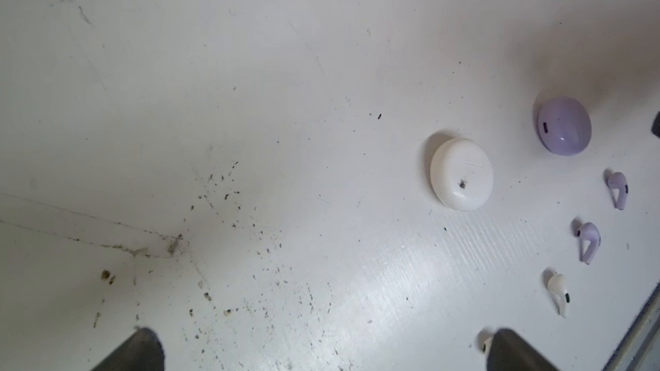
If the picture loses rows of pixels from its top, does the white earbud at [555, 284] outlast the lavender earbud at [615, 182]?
yes
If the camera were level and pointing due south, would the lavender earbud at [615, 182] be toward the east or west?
west
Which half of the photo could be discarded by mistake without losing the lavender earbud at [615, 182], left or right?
left
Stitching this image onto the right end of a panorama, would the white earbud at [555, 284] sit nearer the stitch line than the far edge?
no
